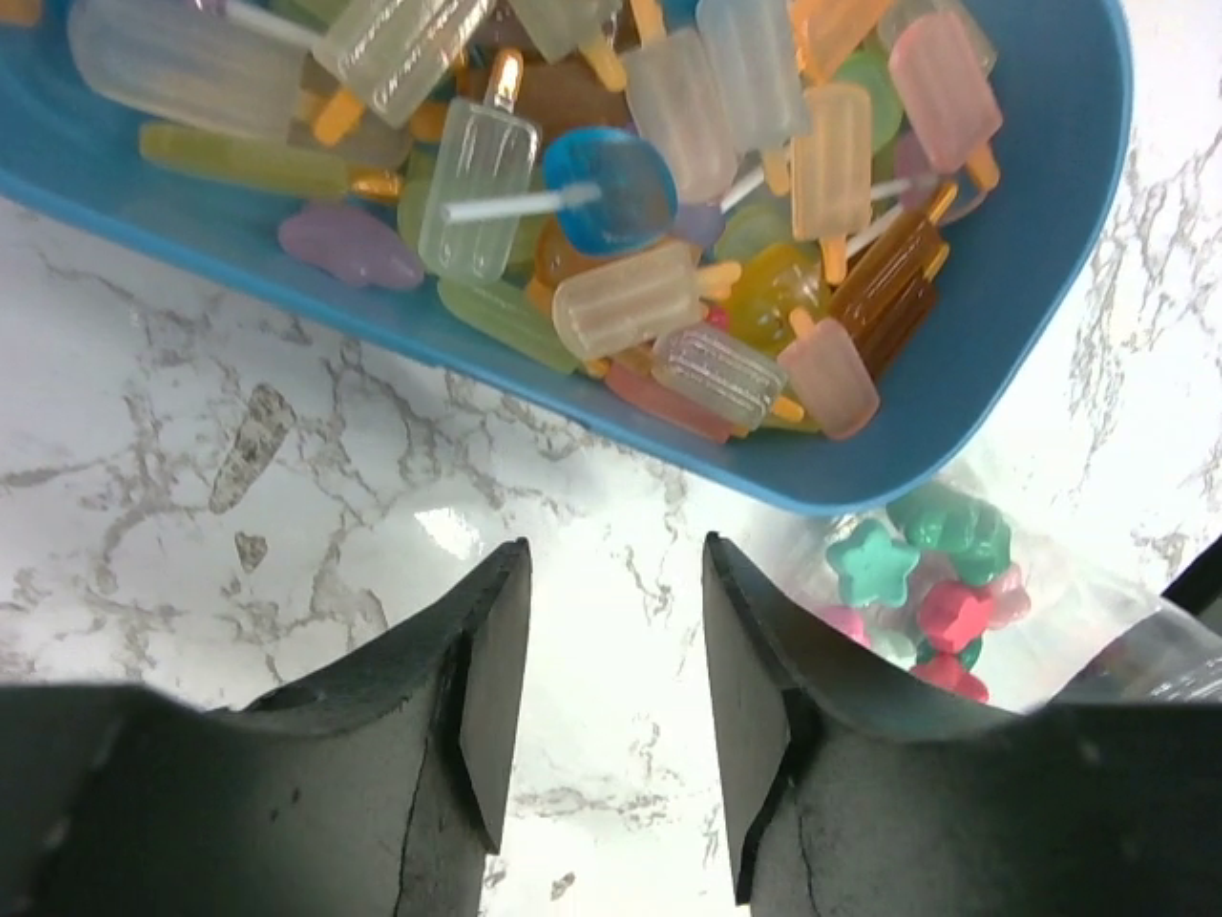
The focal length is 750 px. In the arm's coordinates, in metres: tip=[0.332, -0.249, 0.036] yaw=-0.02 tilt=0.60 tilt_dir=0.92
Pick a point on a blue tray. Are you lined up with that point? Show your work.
Blue tray: pixel (69, 163)
Going straight down, the gripper lands at: (571, 500)
Gap right in the image: about -0.073 m
Gap up in the image: about 0.075 m
Image right, in the arm's axes = (cos(yaw), sin(yaw)) = (cos(-0.02), sin(-0.02)) = (1.000, -0.020)
Image up, in the arm's axes = (-sin(yaw), cos(yaw)) = (0.020, 1.000)
Move = gap right * image right + gap up * image up = -0.073 * (1.000, -0.020) + 0.075 * (0.020, 1.000) = (-0.071, 0.076) m
Goal = tip + move = (0.332, -0.249) + (-0.071, 0.076) = (0.261, -0.173) m
Distance to move = sqrt((-0.071)^2 + 0.076^2) = 0.104 m
Lined up (within 0.02 m)? 0.104 >= 0.02, so no
